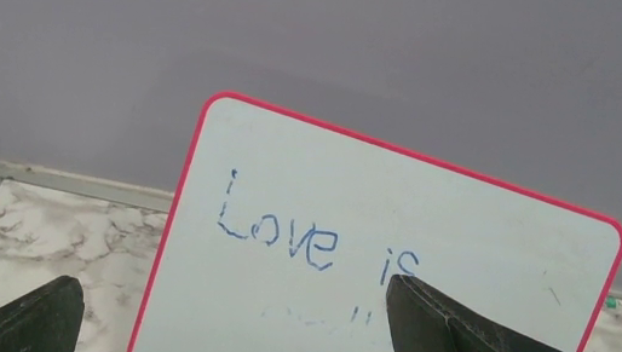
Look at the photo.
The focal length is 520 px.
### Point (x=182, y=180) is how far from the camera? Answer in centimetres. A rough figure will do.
Approximately 50 centimetres.

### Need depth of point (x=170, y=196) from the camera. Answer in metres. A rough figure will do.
Approximately 0.70 metres.

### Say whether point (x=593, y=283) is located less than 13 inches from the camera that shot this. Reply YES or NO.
NO.

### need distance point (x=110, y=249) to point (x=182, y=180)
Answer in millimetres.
Approximately 185 millimetres.

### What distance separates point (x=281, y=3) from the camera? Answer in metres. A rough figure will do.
Approximately 0.51 metres.

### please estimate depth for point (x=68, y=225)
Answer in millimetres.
Approximately 621 millimetres.

